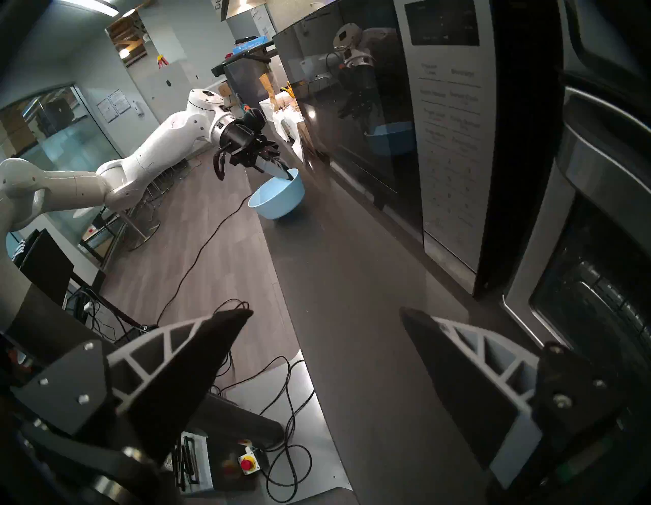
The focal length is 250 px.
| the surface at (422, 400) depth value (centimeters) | 22.1 |
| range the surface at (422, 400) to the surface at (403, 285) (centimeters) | 13.7 |
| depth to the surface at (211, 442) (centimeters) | 75.8 |
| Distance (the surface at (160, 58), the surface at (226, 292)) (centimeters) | 452.1 |
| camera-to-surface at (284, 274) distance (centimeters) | 40.3 |
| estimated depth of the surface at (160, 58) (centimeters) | 352.9 |
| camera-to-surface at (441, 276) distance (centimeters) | 30.4 |
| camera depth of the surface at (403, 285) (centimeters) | 31.6 |
